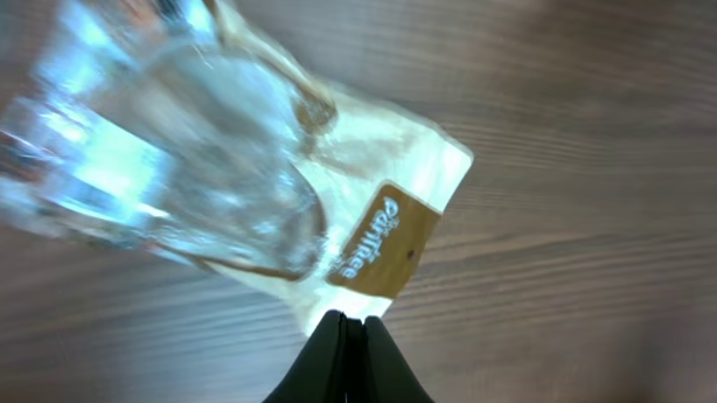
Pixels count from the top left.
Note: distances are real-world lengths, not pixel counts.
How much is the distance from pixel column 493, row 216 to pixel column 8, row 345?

31.2 cm

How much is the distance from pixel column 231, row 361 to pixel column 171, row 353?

3.9 cm

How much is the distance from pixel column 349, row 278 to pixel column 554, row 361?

21.1 cm

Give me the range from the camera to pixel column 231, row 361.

25.4 cm

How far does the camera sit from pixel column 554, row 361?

32.2 cm

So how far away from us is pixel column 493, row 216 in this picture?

26.7 cm

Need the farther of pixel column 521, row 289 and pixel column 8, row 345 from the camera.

pixel column 521, row 289

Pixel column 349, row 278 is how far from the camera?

23.7 cm

